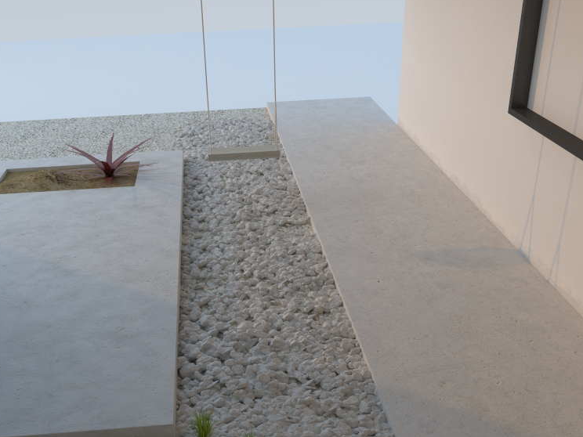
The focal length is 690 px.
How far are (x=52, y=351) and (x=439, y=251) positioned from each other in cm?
218

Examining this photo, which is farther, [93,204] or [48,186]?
[48,186]

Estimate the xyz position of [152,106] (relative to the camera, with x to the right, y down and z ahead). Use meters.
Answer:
(-2.00, -1.61, 9.96)

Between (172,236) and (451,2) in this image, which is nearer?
(172,236)

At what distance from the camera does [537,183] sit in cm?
373

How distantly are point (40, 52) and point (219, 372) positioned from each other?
42.2ft

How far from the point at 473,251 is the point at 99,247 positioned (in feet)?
7.01

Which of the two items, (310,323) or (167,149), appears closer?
(310,323)

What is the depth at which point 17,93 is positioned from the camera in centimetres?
1086

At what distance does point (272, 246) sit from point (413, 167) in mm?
1645

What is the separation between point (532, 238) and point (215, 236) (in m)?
1.82

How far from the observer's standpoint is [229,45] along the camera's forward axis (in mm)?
14303

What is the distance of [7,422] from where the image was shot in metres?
2.54

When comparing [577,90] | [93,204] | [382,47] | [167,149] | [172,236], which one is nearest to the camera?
[577,90]

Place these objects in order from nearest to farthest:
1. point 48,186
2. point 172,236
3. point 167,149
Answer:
point 172,236 → point 48,186 → point 167,149

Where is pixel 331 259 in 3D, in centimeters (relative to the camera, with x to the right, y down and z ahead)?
(22, 23, 390)

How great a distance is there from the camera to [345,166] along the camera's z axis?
534 centimetres

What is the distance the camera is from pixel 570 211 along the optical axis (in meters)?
3.41

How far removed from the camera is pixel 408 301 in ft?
11.4

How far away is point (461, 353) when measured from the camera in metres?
3.05

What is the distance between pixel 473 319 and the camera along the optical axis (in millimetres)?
3317

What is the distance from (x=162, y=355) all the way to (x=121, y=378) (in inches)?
8.8

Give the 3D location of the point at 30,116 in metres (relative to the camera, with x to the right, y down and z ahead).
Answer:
(-3.65, -1.43, 9.58)
